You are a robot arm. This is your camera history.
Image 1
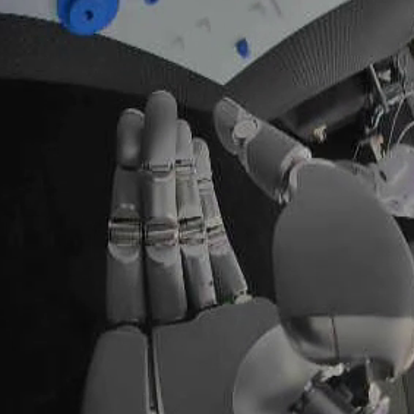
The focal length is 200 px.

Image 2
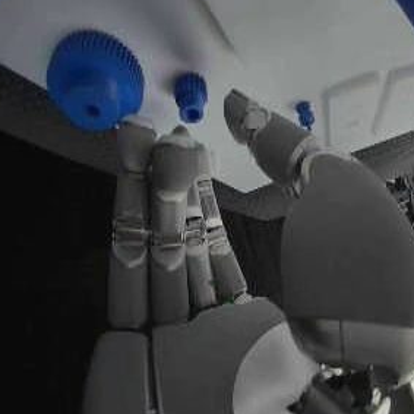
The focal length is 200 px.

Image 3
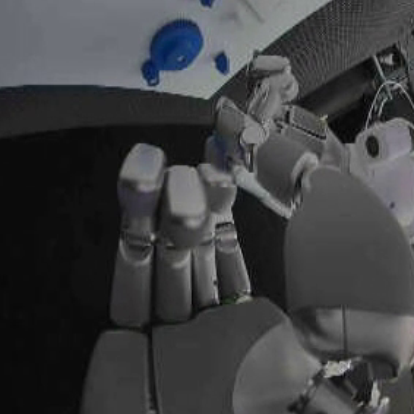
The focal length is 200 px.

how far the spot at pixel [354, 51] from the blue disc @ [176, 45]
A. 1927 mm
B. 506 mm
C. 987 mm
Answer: B
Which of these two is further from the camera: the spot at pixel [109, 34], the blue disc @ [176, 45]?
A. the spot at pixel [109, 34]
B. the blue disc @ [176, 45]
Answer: B
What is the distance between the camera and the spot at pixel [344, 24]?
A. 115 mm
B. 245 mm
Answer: B
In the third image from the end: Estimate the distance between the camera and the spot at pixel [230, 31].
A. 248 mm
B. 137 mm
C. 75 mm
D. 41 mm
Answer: A
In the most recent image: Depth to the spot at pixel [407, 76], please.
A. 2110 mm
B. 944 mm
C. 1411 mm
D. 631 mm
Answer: D
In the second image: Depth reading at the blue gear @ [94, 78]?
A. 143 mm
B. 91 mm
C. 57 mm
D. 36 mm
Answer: B
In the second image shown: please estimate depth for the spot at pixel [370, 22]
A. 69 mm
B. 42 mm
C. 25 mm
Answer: A
